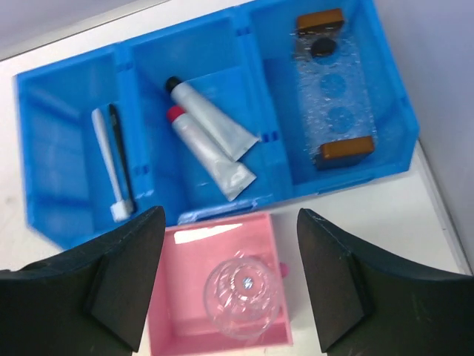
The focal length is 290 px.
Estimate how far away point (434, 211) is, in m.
0.39
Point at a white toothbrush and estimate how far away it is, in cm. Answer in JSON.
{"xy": [122, 208], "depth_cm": 42.5}
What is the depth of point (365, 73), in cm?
36.5
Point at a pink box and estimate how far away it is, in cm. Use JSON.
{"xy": [181, 330], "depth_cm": 39.9}
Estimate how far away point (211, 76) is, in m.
0.46
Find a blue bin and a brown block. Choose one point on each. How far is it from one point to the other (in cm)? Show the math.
Blue bin: pixel (204, 44), depth ≈ 39.0 cm
Brown block: pixel (329, 20), depth ≈ 35.8 cm
Difference across the image ≈ 15.9 cm
Depth difference = 39.0 - 35.8 = 3.2 cm
Straight-line distance = √(difference across the image² + depth difference²) = √(15.9² + 3.2²) = 16.2 cm
